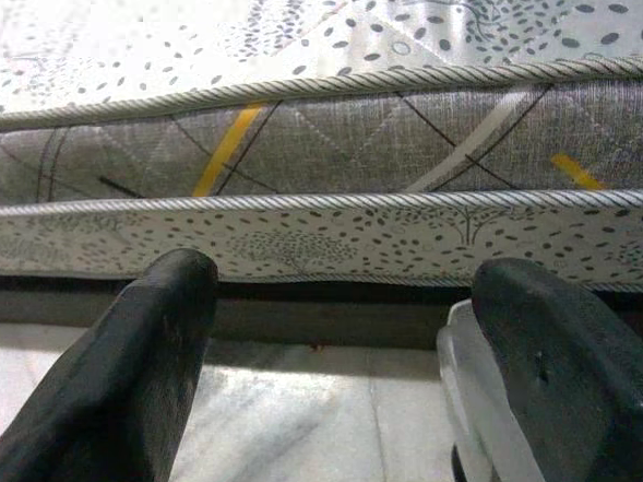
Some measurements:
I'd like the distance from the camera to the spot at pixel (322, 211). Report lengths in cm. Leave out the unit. 28.6
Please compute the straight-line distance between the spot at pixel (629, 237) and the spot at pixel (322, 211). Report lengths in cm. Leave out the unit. 18.7
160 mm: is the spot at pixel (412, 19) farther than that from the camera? Yep
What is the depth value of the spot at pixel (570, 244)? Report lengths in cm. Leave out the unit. 28.2
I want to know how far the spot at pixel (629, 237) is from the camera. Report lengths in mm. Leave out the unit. 266
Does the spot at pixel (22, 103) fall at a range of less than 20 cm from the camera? Nope
